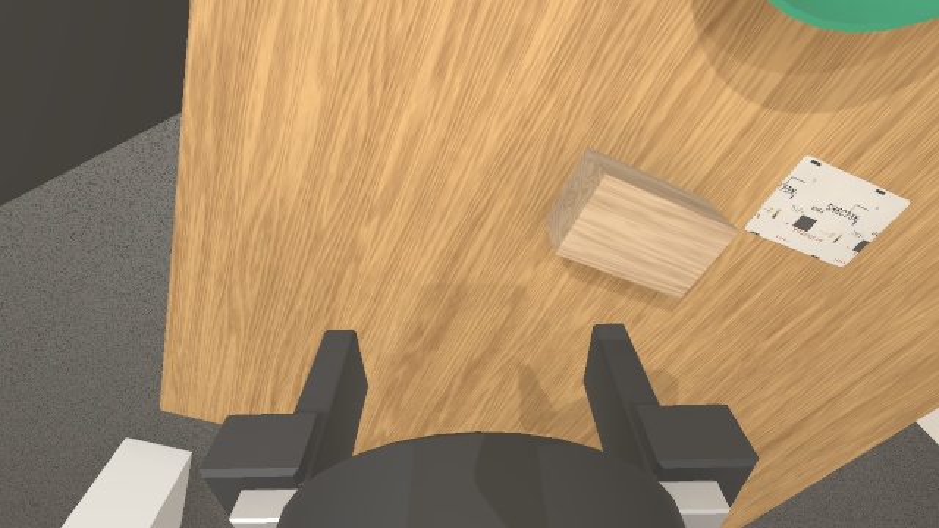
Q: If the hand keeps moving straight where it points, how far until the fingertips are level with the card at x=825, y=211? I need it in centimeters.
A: 15.9 centimeters
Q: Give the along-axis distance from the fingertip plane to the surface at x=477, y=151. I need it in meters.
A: 0.160 meters
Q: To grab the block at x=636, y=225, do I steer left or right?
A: Right
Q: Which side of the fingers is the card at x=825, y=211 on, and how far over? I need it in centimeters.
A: Right: 22.5 centimeters
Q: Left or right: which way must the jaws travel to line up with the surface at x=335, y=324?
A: Left
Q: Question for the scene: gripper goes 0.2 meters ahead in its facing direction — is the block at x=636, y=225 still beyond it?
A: No
